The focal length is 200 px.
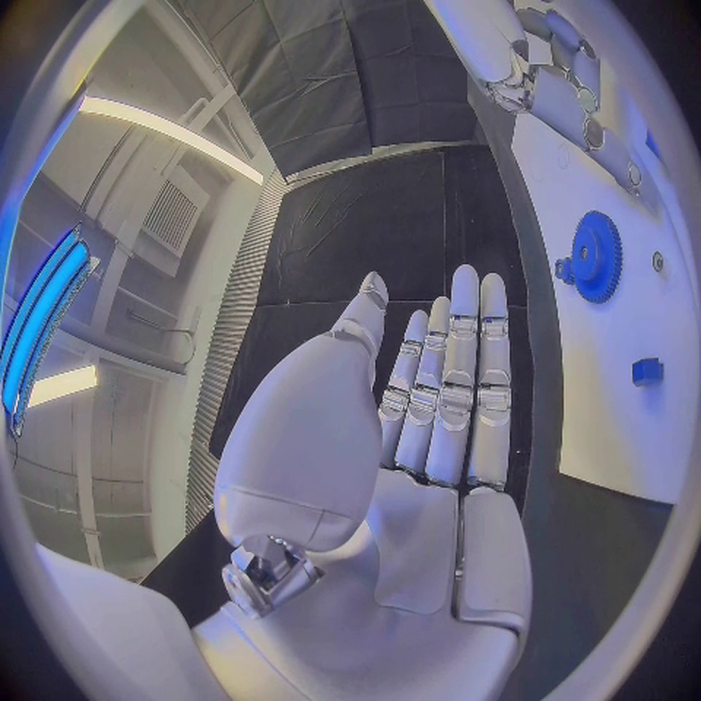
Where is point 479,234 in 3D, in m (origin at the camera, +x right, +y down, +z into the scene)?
(0.497, -0.372, 0.641)

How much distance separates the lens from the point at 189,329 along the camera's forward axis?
130.1 cm

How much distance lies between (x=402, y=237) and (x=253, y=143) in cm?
246.5

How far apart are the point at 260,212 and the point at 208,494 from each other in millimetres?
1667

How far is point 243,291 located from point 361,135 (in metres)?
1.07

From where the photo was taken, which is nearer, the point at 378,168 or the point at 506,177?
the point at 506,177

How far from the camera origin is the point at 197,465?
100.8 cm

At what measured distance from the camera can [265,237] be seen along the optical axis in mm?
1207

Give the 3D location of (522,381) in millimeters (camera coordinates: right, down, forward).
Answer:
(536, 77, 497)

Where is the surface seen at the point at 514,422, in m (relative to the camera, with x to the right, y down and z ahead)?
(0.497, 0.176, 0.480)

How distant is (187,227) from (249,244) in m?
0.81

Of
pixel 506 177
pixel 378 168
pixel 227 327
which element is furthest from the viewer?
pixel 227 327

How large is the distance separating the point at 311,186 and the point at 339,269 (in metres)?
0.67

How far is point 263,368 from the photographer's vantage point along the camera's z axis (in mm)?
918

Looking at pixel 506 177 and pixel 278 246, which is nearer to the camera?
pixel 506 177

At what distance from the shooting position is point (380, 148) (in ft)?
3.21

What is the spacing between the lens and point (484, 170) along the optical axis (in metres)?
0.70

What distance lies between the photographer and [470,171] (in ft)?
2.36

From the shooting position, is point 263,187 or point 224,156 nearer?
point 224,156

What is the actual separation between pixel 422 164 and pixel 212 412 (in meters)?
1.67

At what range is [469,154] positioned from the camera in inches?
29.48

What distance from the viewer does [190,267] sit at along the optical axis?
144.8cm

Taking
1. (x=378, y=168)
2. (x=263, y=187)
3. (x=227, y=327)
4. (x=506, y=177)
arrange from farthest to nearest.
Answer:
1. (x=263, y=187)
2. (x=227, y=327)
3. (x=378, y=168)
4. (x=506, y=177)
